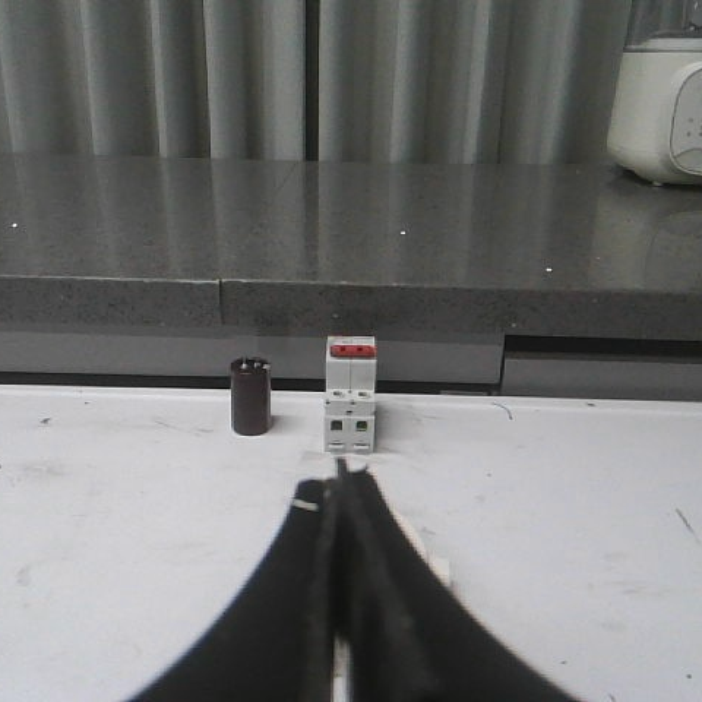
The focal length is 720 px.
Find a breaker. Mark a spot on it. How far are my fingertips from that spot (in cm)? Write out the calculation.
Where the fingertips would meet: at (344, 531), depth ≈ 11.7 cm
Breaker: at (348, 391), depth ≈ 50.4 cm
Forward = object depth - fingertip depth = 50.4 - 11.7 = 38.7 cm
Right of the fingertips ≈ 1.3 cm
Down from the fingertips ≈ 0.8 cm
Straight-line distance = sqrt(forward^2 + right^2 + down^2) = sqrt(38.7^2 + 1.3^2 + 0.8^2) = 38.7 cm
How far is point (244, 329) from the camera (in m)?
0.590
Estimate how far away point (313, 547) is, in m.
0.089
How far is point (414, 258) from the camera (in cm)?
63.5
